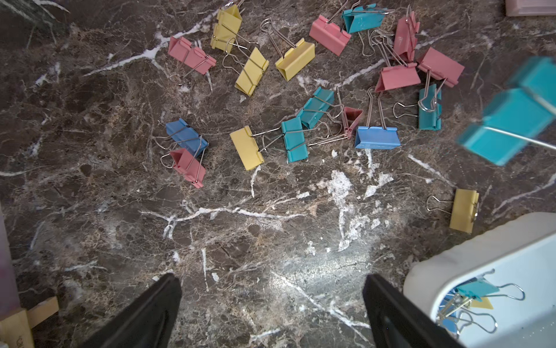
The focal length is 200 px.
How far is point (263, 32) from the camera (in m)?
0.27
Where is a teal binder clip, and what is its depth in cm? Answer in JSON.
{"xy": [294, 139], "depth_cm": 25.7}
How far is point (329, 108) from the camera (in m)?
0.27
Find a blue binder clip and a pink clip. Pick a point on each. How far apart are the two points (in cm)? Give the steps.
Blue binder clip: pixel (319, 103), depth ≈ 25.4 cm
Pink clip: pixel (333, 38), depth ≈ 25.5 cm
Gap in the image plane ≈ 8.2 cm
Depth gap = 25.5 − 25.4 = 0.1 cm
Straight-line distance = √(gap in the image plane² + depth gap²) = √(8.2² + 0.1²) = 8.2 cm
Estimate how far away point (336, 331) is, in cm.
26.5
